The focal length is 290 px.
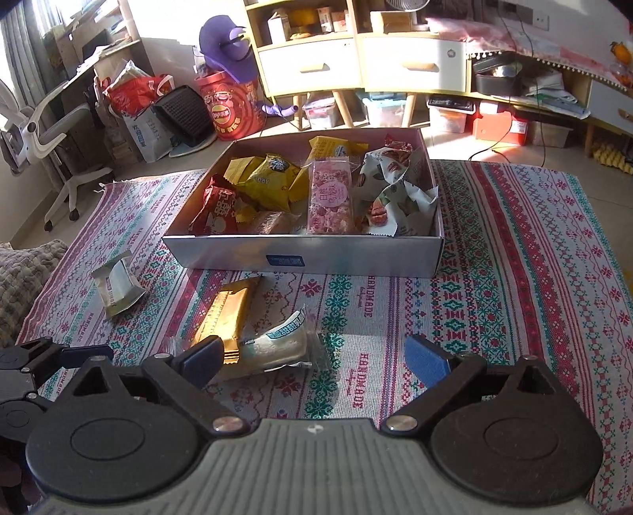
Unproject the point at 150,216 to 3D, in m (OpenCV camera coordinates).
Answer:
(-0.233, -0.075, 0.371)

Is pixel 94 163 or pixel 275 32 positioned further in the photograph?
pixel 94 163

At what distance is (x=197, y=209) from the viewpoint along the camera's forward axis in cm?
30.3

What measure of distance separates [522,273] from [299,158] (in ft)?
0.968

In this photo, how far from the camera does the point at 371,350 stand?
0.199 m

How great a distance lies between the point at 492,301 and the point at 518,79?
1024mm

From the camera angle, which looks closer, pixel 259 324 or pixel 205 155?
pixel 259 324

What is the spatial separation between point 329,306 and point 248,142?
0.866 ft

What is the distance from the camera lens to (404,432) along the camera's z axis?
0.054m

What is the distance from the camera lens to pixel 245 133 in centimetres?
123.0

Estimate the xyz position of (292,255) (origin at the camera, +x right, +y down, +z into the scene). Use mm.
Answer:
(-17, -11, 236)

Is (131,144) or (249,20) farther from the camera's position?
(131,144)

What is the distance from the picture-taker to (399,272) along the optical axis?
0.230 m

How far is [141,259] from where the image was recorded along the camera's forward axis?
31.6cm

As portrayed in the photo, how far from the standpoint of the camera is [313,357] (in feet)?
0.666

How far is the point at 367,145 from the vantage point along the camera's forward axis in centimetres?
33.7

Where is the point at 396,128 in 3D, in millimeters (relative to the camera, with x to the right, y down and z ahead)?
(99, -169, 317)

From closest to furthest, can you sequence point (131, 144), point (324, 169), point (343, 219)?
point (343, 219), point (324, 169), point (131, 144)

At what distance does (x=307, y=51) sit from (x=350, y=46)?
156 mm

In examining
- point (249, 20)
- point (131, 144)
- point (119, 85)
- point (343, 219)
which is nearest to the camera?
point (343, 219)

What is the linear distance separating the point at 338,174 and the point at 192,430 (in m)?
0.237

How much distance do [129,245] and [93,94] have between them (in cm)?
146.3

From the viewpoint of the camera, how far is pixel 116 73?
3.338 feet
